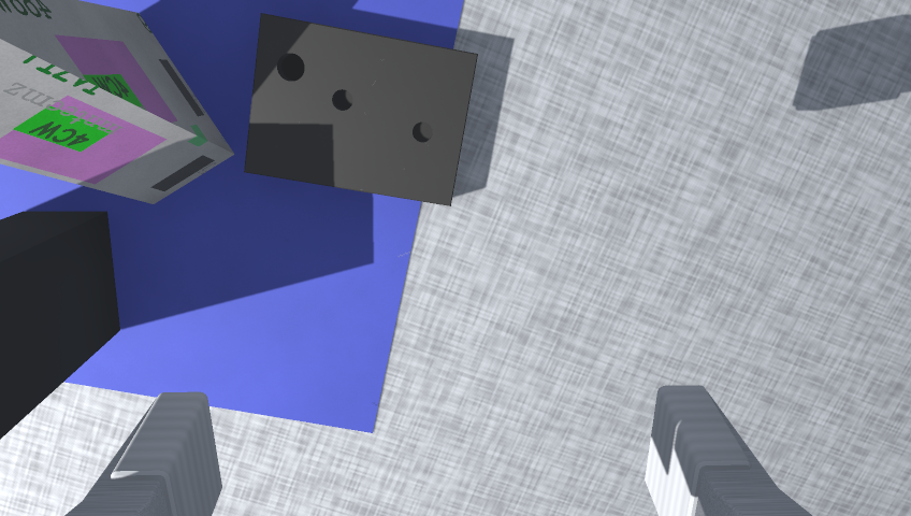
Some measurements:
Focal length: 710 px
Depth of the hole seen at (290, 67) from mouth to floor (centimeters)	1.2
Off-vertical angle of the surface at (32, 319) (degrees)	0
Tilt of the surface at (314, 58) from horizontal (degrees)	0
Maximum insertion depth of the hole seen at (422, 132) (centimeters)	0.4
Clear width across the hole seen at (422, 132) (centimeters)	0.9
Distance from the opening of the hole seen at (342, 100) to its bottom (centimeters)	0.6
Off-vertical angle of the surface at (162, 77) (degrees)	0
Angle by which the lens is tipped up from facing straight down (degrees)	15
